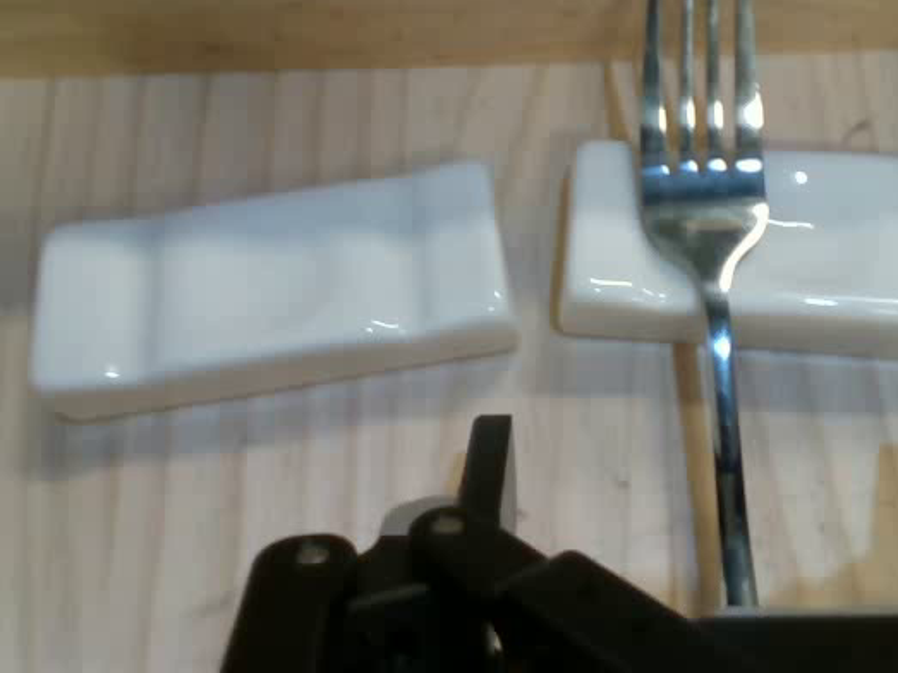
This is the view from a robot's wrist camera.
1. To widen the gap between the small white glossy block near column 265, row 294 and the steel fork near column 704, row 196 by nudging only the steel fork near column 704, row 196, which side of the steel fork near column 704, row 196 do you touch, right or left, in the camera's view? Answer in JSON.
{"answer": "left"}
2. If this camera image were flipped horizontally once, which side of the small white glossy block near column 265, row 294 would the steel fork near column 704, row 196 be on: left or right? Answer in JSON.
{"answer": "left"}
